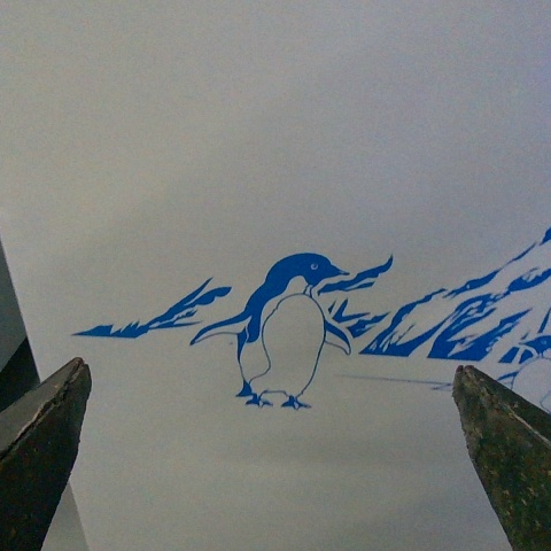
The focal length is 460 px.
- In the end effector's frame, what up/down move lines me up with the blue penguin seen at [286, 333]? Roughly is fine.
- 0.09 m down
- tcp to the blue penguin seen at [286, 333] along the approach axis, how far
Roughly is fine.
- approximately 0.14 m
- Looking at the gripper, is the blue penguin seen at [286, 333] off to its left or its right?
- right
